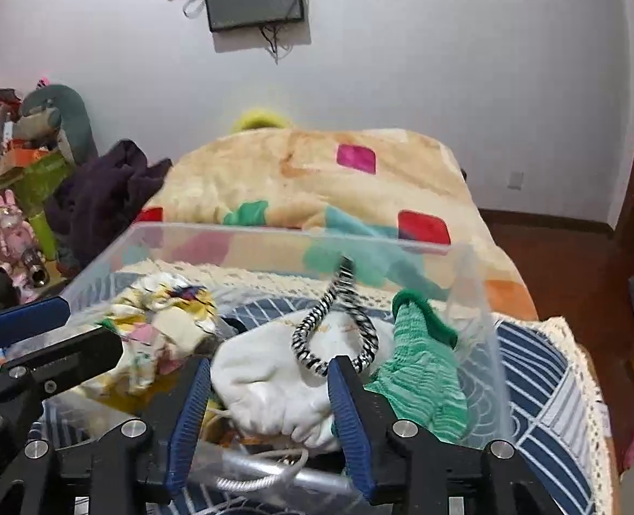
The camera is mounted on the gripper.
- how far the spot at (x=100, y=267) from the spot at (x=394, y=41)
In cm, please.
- Best guess: 143.4 cm.
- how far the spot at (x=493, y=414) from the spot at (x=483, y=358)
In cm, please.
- Best guess: 3.3 cm.
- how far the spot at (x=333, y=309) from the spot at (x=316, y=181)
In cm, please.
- Best guess: 45.8 cm.
